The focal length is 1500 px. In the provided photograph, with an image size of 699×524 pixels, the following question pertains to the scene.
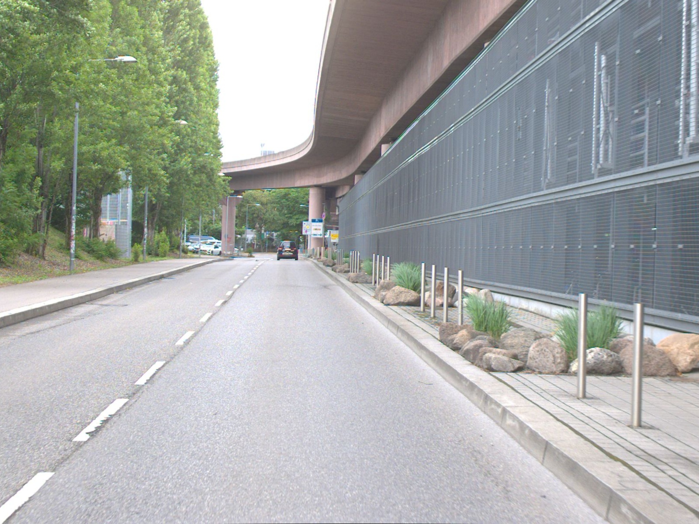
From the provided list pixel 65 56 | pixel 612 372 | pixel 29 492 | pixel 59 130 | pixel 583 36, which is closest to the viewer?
pixel 29 492

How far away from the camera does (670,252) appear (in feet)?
61.5

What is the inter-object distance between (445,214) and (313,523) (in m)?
41.6

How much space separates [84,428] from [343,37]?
5449cm

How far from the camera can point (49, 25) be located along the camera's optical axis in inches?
1637

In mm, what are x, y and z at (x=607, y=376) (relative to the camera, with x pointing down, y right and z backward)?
(1150, 2611, -15170)

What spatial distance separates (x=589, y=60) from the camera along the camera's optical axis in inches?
968

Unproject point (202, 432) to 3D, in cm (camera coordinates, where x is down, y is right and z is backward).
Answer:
(137, -119, -1204)

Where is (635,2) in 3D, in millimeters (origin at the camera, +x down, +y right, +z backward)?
(-3644, 4033, -21141)

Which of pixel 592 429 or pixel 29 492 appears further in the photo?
pixel 592 429

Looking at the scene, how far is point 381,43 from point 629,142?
151 ft

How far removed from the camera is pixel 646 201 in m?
20.1

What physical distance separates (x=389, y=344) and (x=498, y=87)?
50.2ft

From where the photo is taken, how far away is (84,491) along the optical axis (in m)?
9.29

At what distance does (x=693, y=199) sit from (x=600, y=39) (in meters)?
6.69

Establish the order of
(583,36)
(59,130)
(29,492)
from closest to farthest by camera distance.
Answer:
(29,492)
(583,36)
(59,130)

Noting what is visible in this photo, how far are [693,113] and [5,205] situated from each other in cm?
3735

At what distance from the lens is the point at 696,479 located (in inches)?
349

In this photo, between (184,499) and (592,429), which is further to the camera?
(592,429)

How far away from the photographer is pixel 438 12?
184 feet

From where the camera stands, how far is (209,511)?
28.2 feet

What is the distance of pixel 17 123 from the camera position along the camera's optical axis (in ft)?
169

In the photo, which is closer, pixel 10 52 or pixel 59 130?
pixel 10 52
